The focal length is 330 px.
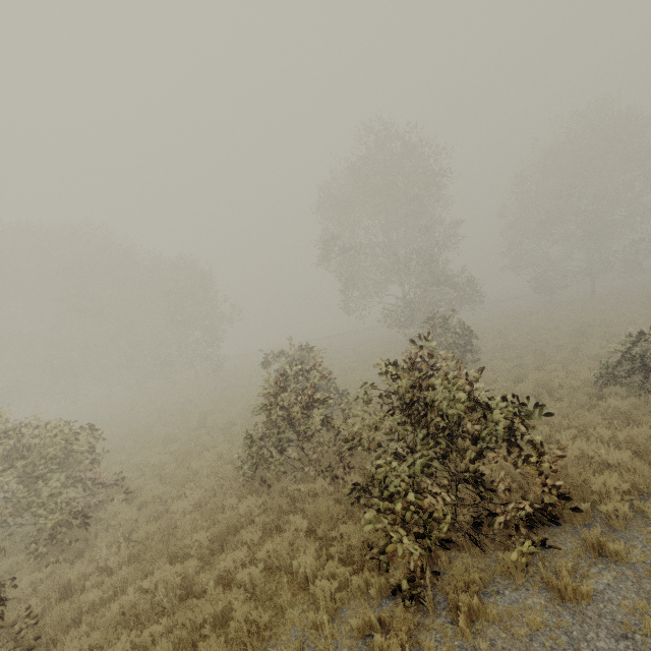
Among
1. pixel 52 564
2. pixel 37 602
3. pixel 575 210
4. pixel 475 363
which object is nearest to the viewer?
pixel 37 602

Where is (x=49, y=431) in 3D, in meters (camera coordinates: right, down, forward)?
(-7.02, 2.70, 8.27)

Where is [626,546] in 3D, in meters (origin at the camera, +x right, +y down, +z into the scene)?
(4.70, 3.46, 5.09)

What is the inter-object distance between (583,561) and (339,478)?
4.98 m

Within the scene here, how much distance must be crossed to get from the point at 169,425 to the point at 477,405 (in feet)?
54.5

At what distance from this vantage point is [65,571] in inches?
265

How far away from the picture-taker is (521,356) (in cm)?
1712

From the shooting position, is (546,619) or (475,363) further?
(475,363)

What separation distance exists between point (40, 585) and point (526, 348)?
73.0 feet

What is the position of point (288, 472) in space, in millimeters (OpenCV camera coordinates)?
(-1090, 4315, 9555)

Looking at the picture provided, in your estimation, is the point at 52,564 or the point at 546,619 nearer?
the point at 546,619

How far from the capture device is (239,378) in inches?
1066

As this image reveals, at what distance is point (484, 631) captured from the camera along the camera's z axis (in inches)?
171

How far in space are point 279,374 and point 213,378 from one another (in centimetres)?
2405

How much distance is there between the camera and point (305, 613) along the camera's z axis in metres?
5.25

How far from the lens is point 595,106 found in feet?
97.0

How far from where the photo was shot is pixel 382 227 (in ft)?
92.0

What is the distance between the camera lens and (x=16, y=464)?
7516mm

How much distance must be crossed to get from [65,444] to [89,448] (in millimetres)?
1364

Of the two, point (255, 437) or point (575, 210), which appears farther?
point (575, 210)

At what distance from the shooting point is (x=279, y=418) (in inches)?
324

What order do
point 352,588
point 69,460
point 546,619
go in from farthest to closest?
point 69,460 → point 352,588 → point 546,619

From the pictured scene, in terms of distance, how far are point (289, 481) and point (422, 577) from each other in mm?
4515
